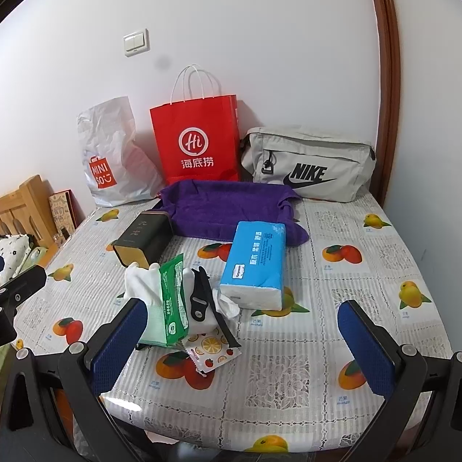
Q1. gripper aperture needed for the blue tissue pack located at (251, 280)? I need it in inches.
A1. 3.4 in

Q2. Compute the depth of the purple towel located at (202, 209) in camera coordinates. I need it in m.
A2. 0.572 m

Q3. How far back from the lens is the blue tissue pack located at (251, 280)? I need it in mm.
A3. 311 mm

